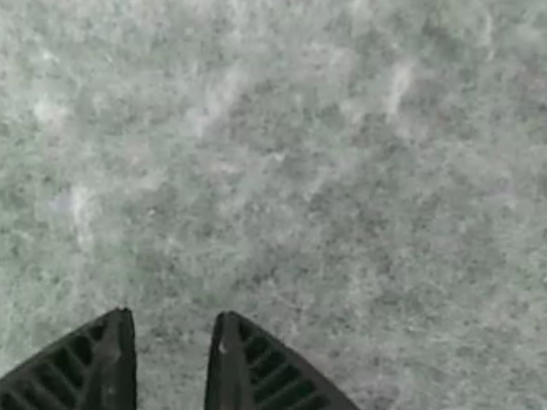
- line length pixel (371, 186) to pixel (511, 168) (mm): 26
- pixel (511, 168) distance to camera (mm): 145
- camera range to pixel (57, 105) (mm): 127
